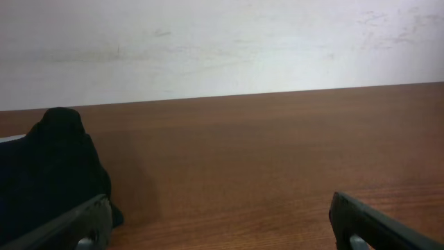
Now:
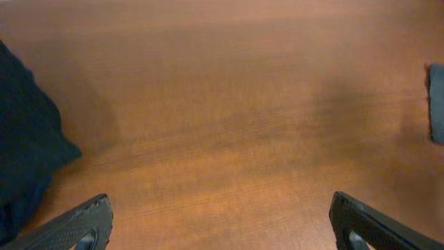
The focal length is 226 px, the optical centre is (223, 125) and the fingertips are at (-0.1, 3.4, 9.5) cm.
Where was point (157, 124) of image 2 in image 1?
[198, 203]
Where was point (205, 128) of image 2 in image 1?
[246, 209]
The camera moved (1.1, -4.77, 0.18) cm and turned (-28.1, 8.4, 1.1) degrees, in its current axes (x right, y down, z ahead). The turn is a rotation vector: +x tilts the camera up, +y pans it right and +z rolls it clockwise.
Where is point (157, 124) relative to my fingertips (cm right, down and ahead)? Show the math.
In image 1: (198, 203)
Lens distortion: small
With the camera's turn undone = (198, 203) rotated by (28.1, -8.4, -1.1) degrees = (165, 90)
Shift in y = 90 - 124 = -34 px
Pixels from centre = 90 - 125 = -35 px
Depth = (focal length * move down - pixels from centre * move ahead) / shift = (226 * (-4.77) - (-35) * 0.18) / (-34) = (-1078.02 - (-6.3)) / (-34) = -1071.72 / (-34) = 31.5 cm
Right of the camera = (x - centre x) * depth / focal length = (157 - 223) * 31.5 / 226 = -9.2 cm
Down from the camera = (y - centre y) * depth / focal length = (124 - 125) * 31.5 / 226 = -0.1 cm
From the fingertips = (right, down, depth) - fingertips = (-9.2, -0.1, 31.5) - (-0.1, 3.4, 9.5) = (-9.1, -3.5, 22.0) cm
Is that point where the fingertips would close? no
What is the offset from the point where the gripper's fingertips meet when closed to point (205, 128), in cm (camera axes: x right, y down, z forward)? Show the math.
In image 1: (246, 209)
Lens distortion: small
With the camera's turn undone = (246, 209) rotated by (28.1, -8.4, -1.1) degrees = (212, 94)
Shift in y = 94 - 128 = -34 px
Pixels from centre = 94 - 125 = -31 px
Depth = (focal length * move down - pixels from centre * move ahead) / shift = (226 * (-4.77) - (-31) * 0.18) / (-34) = (-1078.02 - (-5.58)) / (-34) = -1072.44 / (-34) = 31.5 cm
Right of the camera = (x - centre x) * depth / focal length = (205 - 223) * 31.5 / 226 = -2.5 cm
Down from the camera = (y - centre y) * depth / focal length = (128 - 125) * 31.5 / 226 = 0.4 cm
From the fingertips = (right, down, depth) - fingertips = (-2.5, 0.4, 31.5) - (-0.1, 3.4, 9.5) = (-2.4, -3.0, 22.0) cm
Is that point where the fingertips would close? no
